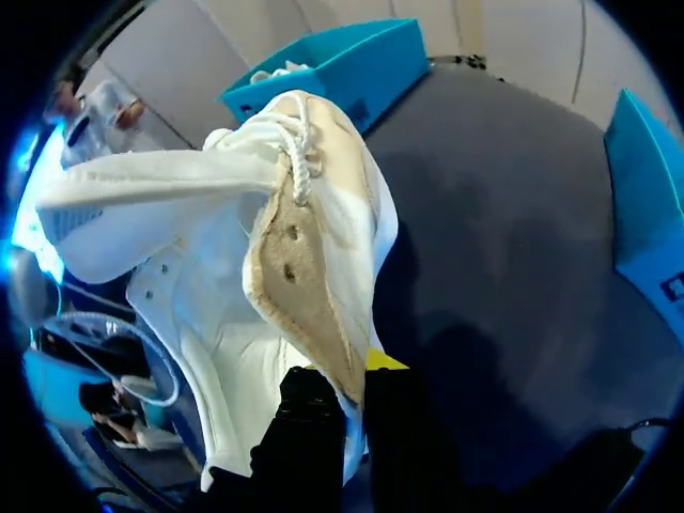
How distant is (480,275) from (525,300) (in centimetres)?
5.6

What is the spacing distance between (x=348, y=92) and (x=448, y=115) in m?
0.160

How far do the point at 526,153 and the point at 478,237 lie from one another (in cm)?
16.6

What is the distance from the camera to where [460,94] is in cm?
29.2

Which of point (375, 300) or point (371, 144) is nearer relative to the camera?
point (375, 300)

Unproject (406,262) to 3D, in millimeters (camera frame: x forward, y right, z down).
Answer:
(229, 51, -1)

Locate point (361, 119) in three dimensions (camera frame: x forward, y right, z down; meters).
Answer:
(0.292, 0.007, -0.218)

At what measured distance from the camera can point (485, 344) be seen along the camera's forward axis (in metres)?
0.176

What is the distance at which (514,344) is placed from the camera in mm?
165

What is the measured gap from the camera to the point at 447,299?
203 mm

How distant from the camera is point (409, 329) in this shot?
0.205m

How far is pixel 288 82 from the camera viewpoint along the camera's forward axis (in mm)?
226

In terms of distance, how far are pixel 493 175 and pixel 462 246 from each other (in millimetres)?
109

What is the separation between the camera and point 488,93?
0.275 m

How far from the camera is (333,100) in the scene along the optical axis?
0.238m

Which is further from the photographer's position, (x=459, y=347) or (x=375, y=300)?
(x=375, y=300)

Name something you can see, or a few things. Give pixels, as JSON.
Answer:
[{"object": "shoe", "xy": [279, 268]}]

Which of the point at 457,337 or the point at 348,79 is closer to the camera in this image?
the point at 457,337
